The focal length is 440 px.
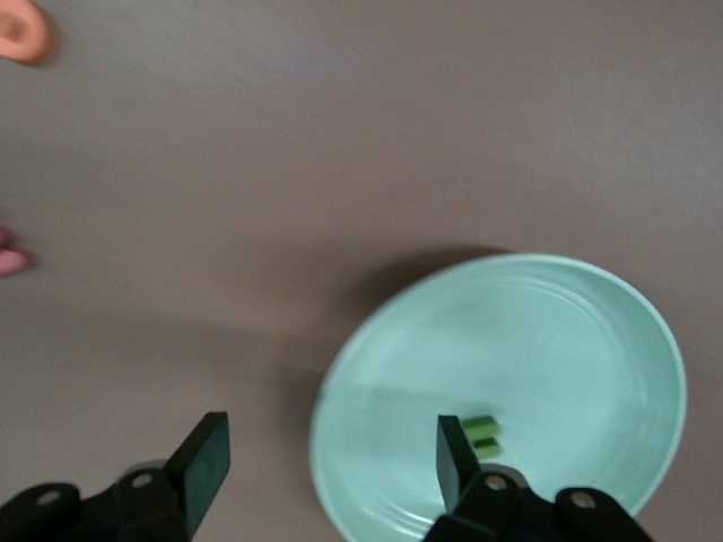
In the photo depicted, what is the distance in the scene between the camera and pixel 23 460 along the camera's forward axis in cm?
23.4

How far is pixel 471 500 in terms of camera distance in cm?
10.3

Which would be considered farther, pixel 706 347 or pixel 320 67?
pixel 706 347

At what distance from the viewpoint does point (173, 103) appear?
19.3 cm

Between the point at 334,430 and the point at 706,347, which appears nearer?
the point at 334,430

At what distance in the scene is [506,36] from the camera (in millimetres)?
197

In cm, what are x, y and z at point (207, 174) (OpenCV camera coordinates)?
(-7.3, -4.6, 20.3)

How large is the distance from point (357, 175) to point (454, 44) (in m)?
0.073

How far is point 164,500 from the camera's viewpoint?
10.3 centimetres

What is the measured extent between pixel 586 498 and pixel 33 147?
0.245 m

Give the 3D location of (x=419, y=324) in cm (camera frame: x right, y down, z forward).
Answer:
(2.8, 2.6, 22.3)

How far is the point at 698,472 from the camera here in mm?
274

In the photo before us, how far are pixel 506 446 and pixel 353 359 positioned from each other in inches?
4.44

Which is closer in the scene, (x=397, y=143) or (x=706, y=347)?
(x=397, y=143)

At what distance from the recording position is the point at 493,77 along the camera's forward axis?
201 mm

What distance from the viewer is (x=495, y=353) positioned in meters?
0.235

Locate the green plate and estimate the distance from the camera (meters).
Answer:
[531, 338], 0.234 meters

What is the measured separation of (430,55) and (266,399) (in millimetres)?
190
